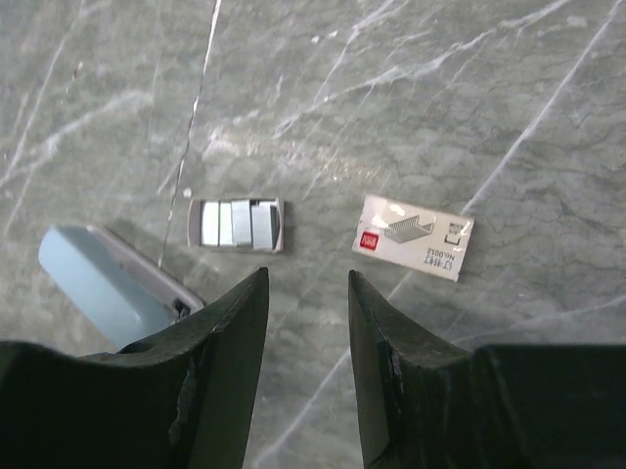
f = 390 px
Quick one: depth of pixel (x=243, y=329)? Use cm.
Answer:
10.2 cm.
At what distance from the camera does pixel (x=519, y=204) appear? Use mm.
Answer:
192 mm.
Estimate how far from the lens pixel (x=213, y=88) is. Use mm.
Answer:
240 mm.
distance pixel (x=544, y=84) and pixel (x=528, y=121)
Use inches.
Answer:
0.8 in.
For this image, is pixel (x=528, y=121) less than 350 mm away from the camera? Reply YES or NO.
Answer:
YES.
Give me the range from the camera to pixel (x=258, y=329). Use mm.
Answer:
127 mm.
